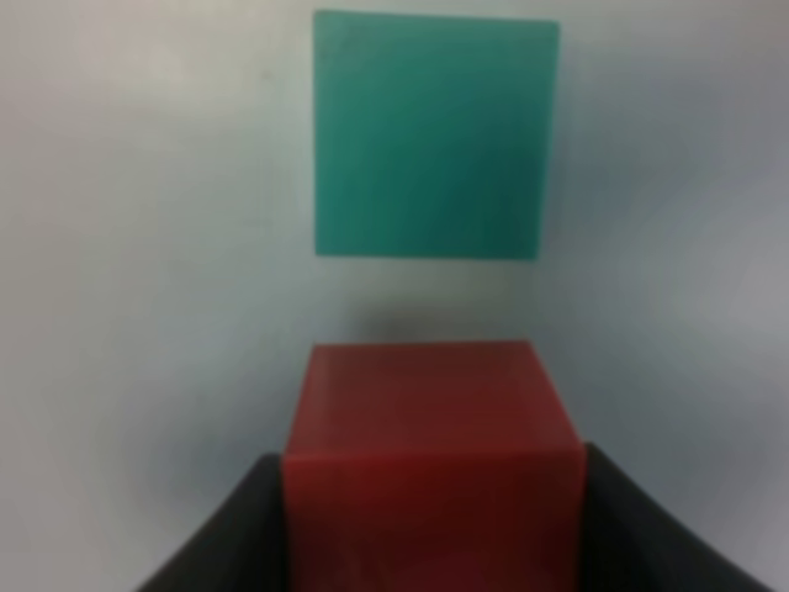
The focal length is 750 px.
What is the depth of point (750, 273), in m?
0.181
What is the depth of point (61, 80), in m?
0.152
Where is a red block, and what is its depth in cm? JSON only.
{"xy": [432, 444], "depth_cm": 10.7}
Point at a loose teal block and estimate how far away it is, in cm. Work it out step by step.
Pixel: (429, 132)
Edges: (314, 132), (551, 139)
Size in the image = sqrt((551 - 314)^2 + (139 - 132)^2) = 237 px
True size: about 5.2 cm
Depth = focal length * true size / size in the image = 750 * 5.2 / 237 = 16.5 cm
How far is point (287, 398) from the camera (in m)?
0.177
